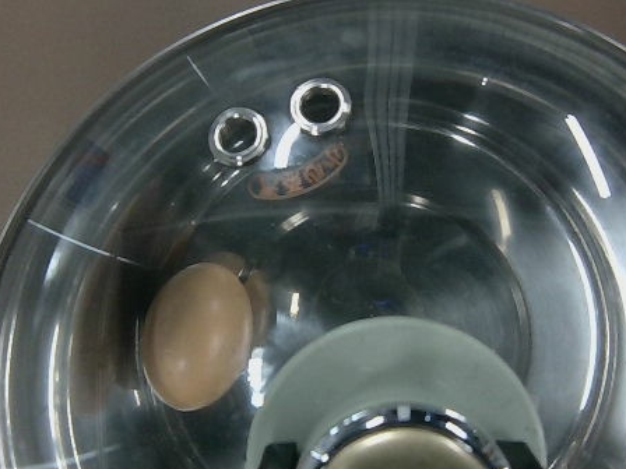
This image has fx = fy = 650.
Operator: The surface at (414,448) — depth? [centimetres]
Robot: ~12.4 cm
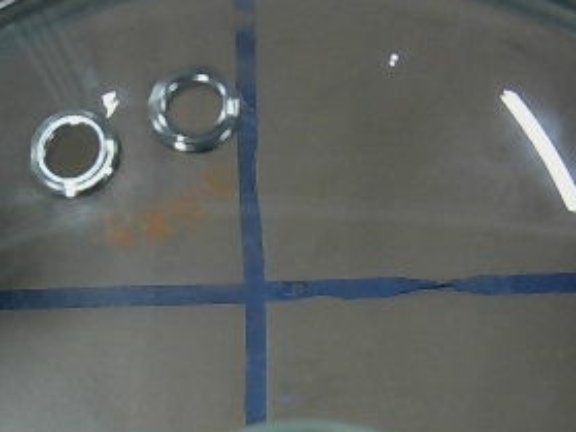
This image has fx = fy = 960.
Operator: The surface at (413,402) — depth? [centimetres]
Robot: ~46.9 cm
